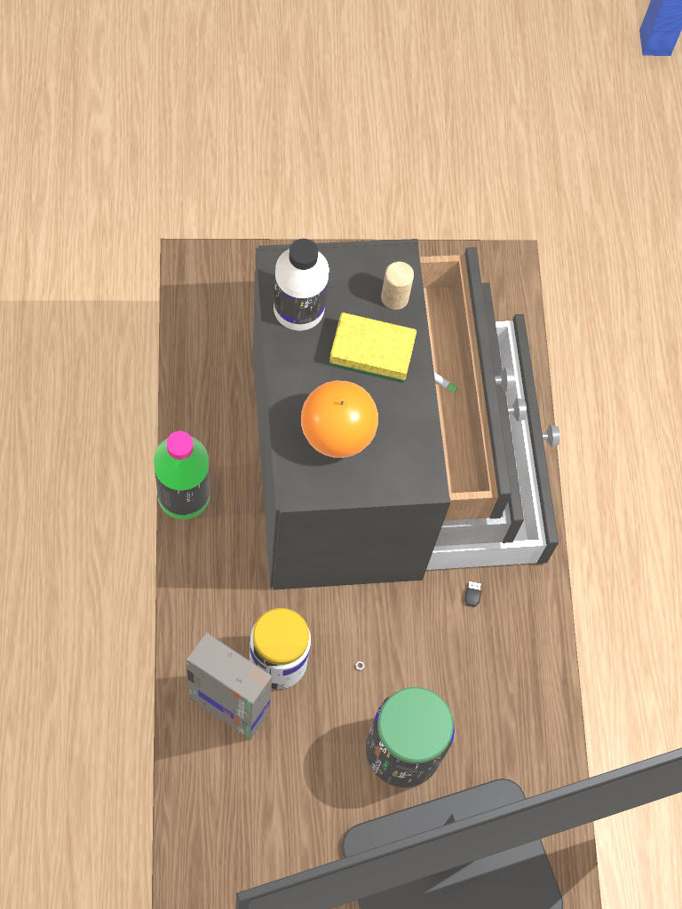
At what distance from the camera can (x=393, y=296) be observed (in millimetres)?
1687

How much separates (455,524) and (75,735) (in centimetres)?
96.4

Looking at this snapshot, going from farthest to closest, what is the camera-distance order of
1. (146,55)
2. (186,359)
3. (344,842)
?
1. (146,55)
2. (186,359)
3. (344,842)

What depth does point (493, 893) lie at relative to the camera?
1.720 metres

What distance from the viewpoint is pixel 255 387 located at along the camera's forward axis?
1.955 metres

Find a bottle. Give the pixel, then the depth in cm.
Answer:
(300,286), 161.3 cm

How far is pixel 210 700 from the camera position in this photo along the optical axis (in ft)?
5.687

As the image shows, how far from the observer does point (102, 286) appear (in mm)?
2752

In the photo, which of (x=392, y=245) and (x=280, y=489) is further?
(x=392, y=245)

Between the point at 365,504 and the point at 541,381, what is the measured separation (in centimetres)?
45.8

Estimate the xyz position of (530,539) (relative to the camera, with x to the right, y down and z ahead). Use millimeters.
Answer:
(231, 103, 1872)

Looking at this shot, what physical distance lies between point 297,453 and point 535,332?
19.89 inches

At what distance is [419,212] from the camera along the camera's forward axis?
2856mm

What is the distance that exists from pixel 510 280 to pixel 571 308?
782 millimetres

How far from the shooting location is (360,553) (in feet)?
5.761

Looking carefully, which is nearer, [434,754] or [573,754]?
[434,754]

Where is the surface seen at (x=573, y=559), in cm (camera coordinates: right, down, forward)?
(39.4, 17.9, 260.8)

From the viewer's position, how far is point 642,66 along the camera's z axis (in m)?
3.022

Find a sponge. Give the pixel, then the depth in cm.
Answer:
[372,347], 166.5 cm
